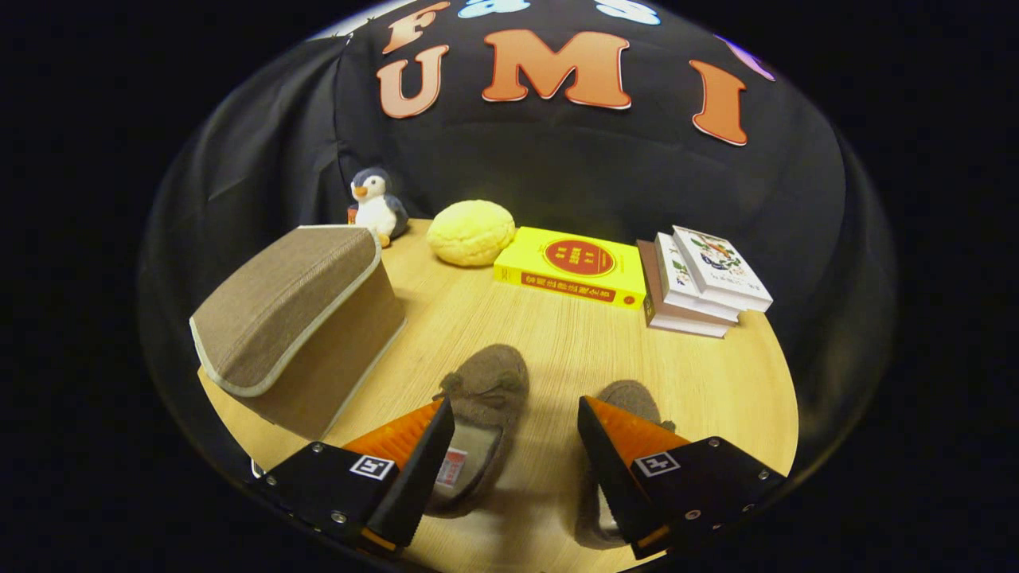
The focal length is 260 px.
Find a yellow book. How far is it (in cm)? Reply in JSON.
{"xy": [574, 267], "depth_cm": 45.3}
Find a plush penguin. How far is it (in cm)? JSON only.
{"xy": [376, 204], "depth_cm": 52.1}
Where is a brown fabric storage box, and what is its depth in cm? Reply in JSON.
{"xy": [298, 322], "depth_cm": 18.8}
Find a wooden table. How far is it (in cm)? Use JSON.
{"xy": [574, 351], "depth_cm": 35.0}
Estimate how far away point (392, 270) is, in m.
0.518
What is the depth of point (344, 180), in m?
0.760
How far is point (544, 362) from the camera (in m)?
0.336
